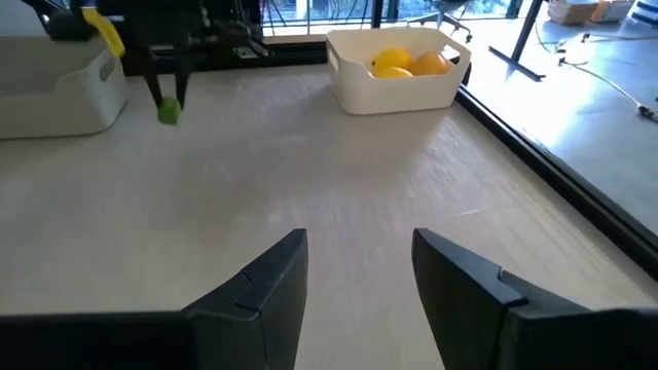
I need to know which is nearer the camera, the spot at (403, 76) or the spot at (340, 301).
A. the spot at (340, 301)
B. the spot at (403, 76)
A.
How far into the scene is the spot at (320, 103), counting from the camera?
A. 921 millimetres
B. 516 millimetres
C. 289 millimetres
B.
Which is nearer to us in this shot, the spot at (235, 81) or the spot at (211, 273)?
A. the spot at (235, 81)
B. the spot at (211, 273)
B.
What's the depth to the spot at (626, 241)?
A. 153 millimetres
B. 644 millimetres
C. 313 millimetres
C.
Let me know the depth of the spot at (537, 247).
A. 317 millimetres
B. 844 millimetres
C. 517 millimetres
A.
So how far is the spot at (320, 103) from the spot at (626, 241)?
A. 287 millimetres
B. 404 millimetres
B.
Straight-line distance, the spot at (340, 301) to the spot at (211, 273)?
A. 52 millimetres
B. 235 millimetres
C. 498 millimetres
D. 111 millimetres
D.
